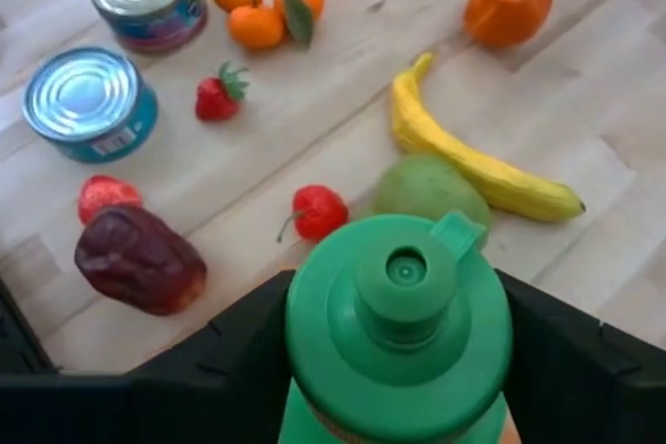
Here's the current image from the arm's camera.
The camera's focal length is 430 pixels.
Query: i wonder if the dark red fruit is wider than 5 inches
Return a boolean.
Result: False
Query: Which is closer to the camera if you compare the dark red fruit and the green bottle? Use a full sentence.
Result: Of the dark red fruit and the green bottle, the lower depth value goes to the green bottle.
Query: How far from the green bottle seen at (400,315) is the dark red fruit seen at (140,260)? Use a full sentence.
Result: The dark red fruit and the green bottle are 9.0 inches apart.
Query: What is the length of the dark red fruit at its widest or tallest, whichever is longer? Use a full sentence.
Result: Based on the photo, the length of the dark red fruit is estimated at 3.1 inches.
